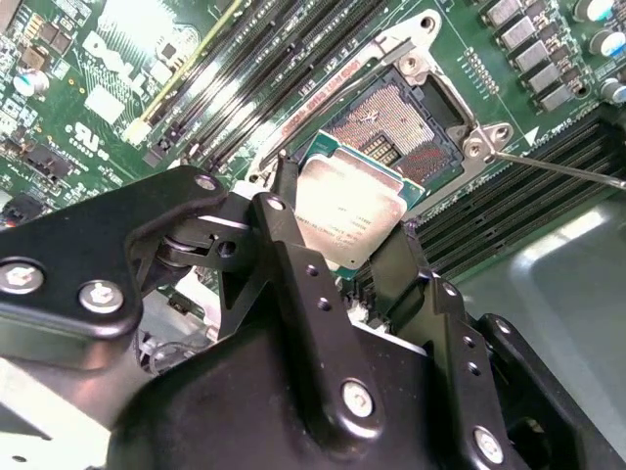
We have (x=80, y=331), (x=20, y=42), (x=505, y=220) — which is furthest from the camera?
(x=505, y=220)

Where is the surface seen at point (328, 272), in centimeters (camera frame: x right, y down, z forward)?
(0.4, 0.9, 8.6)

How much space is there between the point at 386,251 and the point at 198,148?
9.1cm

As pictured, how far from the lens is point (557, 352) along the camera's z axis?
158 millimetres

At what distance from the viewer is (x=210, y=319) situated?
0.159 metres

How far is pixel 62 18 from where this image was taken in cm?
14.3

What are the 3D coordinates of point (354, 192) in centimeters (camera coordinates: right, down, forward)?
(1.5, -1.5, 14.0)

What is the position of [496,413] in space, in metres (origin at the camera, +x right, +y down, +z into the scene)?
(0.036, 0.035, 0.075)

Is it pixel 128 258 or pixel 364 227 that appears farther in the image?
pixel 364 227

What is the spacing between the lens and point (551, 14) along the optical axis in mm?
138

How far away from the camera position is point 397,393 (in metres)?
0.075

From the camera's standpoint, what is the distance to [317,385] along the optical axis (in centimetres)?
6.1

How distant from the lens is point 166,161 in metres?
0.171

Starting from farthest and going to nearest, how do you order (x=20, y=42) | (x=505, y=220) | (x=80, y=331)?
(x=505, y=220), (x=20, y=42), (x=80, y=331)

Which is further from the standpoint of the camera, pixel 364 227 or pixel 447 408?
pixel 364 227

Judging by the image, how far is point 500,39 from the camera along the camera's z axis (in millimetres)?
141

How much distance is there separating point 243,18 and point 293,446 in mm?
139

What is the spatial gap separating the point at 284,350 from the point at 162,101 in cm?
12.6

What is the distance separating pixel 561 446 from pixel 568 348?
8.8 cm

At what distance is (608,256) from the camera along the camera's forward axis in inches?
6.70

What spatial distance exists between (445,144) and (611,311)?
0.095m

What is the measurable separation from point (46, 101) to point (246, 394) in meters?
0.164

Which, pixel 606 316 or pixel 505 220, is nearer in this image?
pixel 606 316
